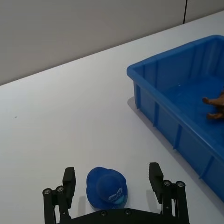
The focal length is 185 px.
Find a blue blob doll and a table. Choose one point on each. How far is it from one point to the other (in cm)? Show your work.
Blue blob doll: pixel (107, 188), depth ≈ 17.4 cm
Table: pixel (22, 140), depth ≈ 28.8 cm
Offset in the image plane ≈ 13.2 cm
Depth offset = 28.8 − 17.4 = 11.4 cm
Total distance = √(offset in the image plane² + depth offset²) = √(13.2² + 11.4²) = 17.4 cm
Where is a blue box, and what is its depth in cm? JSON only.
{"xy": [157, 75], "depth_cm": 29.3}
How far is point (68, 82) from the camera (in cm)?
38.6
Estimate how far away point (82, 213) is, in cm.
20.6
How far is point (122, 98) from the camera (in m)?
0.330
